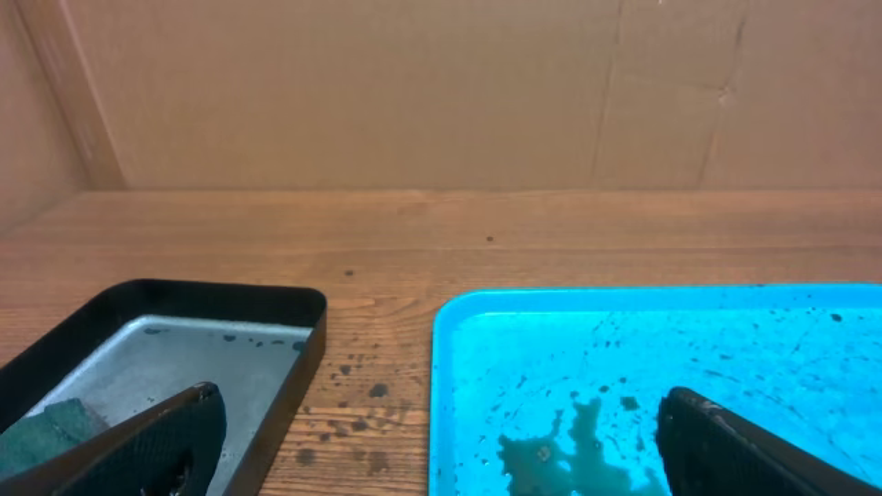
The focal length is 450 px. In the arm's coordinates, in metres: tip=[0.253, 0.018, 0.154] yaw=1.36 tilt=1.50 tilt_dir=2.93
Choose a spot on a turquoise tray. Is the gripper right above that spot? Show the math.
Turquoise tray: pixel (772, 343)
Where the gripper would land: below the picture
Error right in the picture ≈ 0.252 m
Error up in the picture ≈ 0.191 m
Picture right, in the arm's axes = (cos(yaw), sin(yaw)) = (cos(1.36), sin(1.36)) = (0.209, 0.978)
Picture up, in the arm's axes = (-sin(yaw), cos(yaw)) = (-0.978, 0.209)
Move = error right * picture right + error up * picture up = 0.252 * (0.209, 0.978) + 0.191 * (-0.978, 0.209) = (-0.134, 0.286) m
Goal = tip + move = (0.253, 0.018) + (-0.134, 0.286) = (0.119, 0.304) m
Length of the move = sqrt((-0.134)^2 + 0.286^2) = 0.316 m
Lined up (within 0.02 m)? 0.316 >= 0.02, so no
